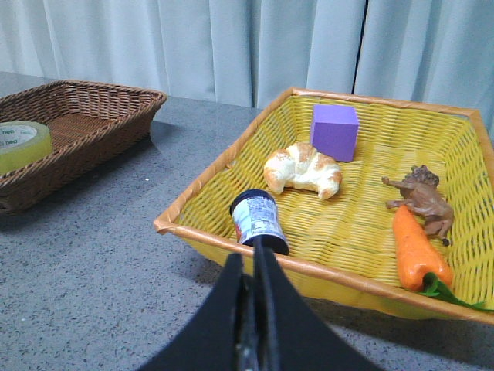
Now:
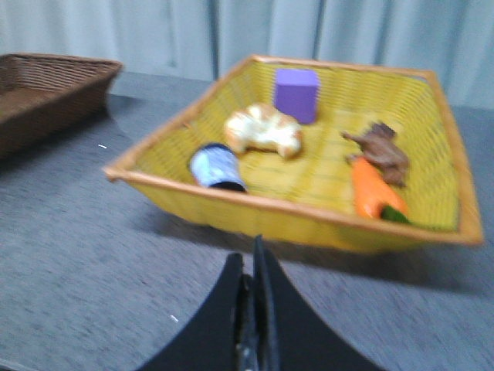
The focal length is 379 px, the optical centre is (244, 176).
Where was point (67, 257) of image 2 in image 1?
[117, 303]
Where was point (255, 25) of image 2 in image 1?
[294, 54]
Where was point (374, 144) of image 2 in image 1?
[416, 192]
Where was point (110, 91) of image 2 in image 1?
[153, 118]
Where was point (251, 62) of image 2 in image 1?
[289, 95]
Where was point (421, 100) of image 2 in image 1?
[465, 141]
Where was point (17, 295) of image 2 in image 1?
[73, 343]
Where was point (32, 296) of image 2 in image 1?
[87, 344]
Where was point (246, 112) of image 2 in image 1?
[285, 152]
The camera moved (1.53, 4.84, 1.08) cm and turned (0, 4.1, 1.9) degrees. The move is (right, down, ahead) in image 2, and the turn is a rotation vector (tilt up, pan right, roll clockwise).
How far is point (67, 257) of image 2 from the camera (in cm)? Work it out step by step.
Same point in image 1: (117, 303)
Lens distortion: small
Without the rotation = (117, 303) rotated by (0, -4.1, -1.9) degrees = (91, 311)
Parallax in y = 311 - 257 = 54 px
Pixels from centre = 311 - 176 = 135 px
Depth = (focal length * move down - pixels from centre * move ahead) / parallax = (379 * 4.84 - 135 * 1.08) / 54 = (1834.36 - 145.8) / 54 = 1688.56 / 54 = 31.3 cm
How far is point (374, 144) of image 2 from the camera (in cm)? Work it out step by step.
Same point in image 1: (416, 192)
Lens distortion: small
Without the rotation = (416, 192) rotated by (0, -4.1, -1.9) degrees = (385, 186)
Parallax in y = 186 - 144 = 42 px
Pixels from centre = 186 - 176 = 10 px
Depth = (focal length * move down - pixels from centre * move ahead) / parallax = (379 * 4.84 - 10 * 1.08) / 42 = (1834.36 - 10.8) / 42 = 1823.56 / 42 = 43.4 cm
